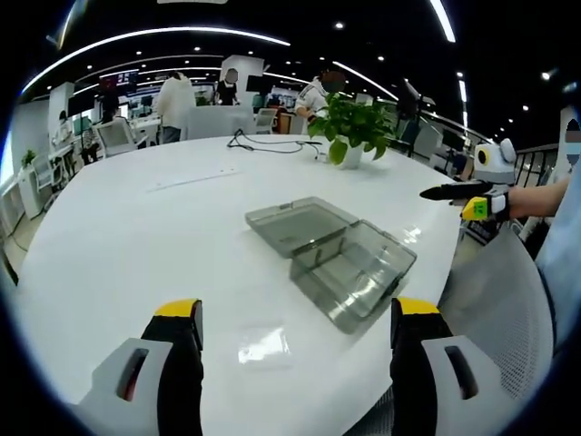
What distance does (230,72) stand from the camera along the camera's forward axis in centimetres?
288.7

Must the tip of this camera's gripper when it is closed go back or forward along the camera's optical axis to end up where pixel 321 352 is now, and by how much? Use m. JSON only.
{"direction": "forward", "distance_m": 0.048}

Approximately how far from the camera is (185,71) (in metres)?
3.93

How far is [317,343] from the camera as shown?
17.3 centimetres

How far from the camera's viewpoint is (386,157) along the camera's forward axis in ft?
3.94

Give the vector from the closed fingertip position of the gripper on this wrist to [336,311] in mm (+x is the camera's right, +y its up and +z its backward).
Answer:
(41, -43, -69)

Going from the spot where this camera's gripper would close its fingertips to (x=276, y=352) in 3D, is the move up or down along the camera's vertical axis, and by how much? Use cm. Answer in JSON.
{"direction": "down", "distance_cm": 8.0}

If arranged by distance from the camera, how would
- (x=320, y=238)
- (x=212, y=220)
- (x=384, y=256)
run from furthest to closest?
(x=212, y=220) > (x=384, y=256) > (x=320, y=238)

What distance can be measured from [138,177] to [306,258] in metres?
0.57

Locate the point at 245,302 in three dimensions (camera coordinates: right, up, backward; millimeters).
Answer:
(-59, -101, -207)

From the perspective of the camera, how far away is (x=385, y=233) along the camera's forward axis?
11.58 inches

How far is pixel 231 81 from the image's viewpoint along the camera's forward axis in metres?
3.01

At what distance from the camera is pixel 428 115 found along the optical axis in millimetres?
3891

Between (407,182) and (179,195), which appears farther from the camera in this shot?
(407,182)

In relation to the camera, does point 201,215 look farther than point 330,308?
Yes

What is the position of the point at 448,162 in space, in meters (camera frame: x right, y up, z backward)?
(3.890, 1.385, -3.543)

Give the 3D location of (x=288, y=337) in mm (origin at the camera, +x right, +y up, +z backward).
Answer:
(-7, -129, -176)

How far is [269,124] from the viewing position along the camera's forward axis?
2816mm

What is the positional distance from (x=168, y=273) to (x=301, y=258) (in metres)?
0.19

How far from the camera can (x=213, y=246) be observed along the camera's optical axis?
27.4cm

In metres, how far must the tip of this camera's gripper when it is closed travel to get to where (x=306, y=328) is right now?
0.10

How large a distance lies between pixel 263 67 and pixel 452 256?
6.15 m

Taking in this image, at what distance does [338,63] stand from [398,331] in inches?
226.44

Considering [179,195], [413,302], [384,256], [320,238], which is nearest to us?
[413,302]

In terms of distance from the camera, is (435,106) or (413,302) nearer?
(413,302)

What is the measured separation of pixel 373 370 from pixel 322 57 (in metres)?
5.76

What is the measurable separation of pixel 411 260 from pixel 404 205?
34.3 cm
